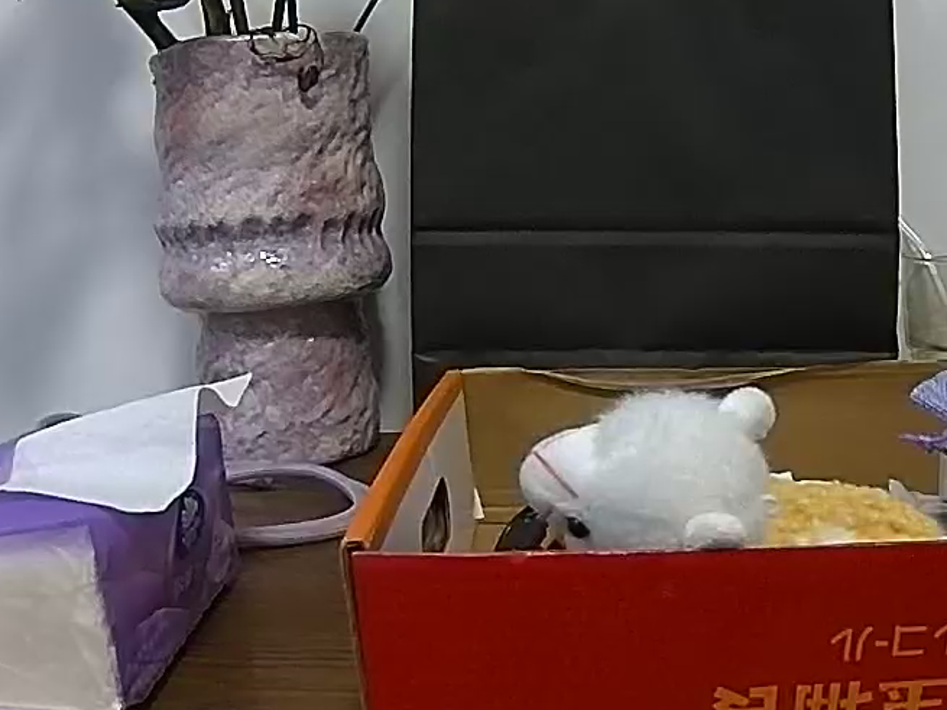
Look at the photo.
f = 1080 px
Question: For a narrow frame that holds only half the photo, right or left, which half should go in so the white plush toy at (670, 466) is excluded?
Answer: left

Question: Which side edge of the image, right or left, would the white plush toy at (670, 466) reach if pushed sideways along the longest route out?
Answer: left

